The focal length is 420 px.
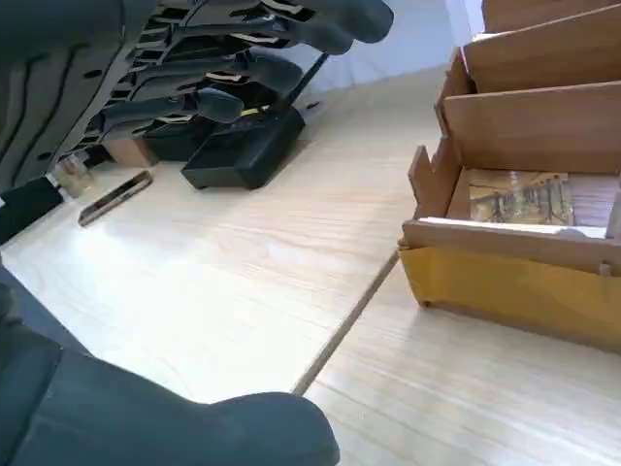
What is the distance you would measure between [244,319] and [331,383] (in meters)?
0.11

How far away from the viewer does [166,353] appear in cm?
35.2

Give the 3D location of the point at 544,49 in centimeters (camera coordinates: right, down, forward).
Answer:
(13.4, -10.5, 24.8)

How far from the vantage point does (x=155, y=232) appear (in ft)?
1.98

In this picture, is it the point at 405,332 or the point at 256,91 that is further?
the point at 256,91

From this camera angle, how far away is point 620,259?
0.17 metres

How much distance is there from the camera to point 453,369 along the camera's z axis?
235mm

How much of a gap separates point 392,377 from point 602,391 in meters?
0.10

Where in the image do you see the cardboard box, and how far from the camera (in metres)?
[556,263], 0.195 metres

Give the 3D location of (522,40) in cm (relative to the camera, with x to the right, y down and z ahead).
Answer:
(12.2, -11.1, 25.0)

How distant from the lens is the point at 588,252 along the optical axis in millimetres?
182

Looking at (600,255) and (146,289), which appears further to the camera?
(146,289)

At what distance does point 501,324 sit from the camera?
0.25 m

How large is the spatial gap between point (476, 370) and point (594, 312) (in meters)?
0.06

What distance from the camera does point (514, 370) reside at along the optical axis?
222mm

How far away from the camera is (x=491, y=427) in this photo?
20.4 cm

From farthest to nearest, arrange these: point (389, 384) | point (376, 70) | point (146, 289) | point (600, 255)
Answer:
point (376, 70) → point (146, 289) → point (389, 384) → point (600, 255)

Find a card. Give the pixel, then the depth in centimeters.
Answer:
(519, 197), 25.5 centimeters

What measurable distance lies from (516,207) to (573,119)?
0.05 metres
